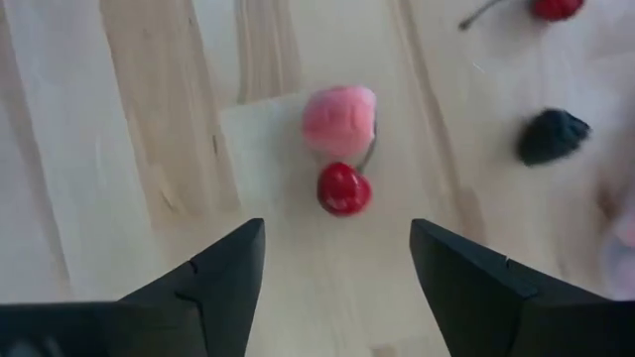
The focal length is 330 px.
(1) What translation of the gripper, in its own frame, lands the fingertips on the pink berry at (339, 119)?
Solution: Left: 0.1 cm, then up: 3.2 cm, then forward: 3.4 cm
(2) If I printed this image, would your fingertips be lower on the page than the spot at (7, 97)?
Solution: Yes
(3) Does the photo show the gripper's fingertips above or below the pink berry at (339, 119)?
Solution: Below
